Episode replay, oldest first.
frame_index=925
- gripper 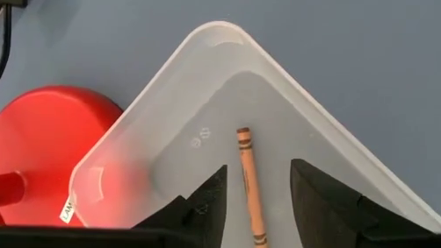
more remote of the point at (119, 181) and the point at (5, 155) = The point at (5, 155)
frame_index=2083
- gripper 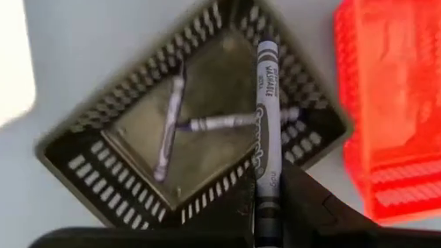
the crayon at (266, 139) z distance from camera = 4 inches
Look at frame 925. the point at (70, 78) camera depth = 10 inches
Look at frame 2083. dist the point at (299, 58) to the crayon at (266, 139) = 3 inches
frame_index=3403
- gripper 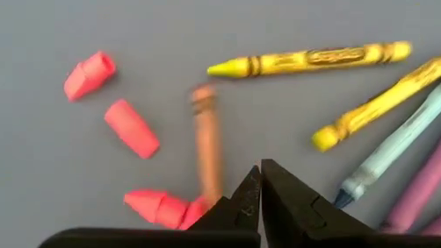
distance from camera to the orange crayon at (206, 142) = 5 inches
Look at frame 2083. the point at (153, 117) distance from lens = 8 inches
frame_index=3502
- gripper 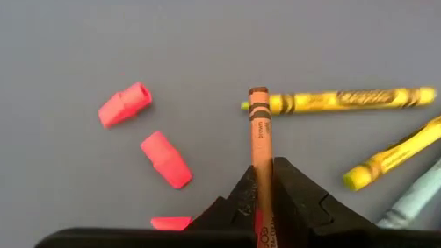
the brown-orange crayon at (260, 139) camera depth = 4 inches
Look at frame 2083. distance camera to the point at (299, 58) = 6 inches
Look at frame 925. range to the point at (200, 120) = 8 inches
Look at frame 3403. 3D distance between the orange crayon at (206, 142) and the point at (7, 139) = 4 inches
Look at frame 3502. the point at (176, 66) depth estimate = 6 inches
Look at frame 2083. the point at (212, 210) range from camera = 3 inches
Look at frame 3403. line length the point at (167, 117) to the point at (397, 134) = 4 inches
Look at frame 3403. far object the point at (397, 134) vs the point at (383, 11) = The point at (383, 11)
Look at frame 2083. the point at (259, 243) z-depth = 3 inches
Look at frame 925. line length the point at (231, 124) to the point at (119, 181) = 3 inches
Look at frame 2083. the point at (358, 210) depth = 9 inches
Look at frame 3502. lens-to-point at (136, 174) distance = 5 inches
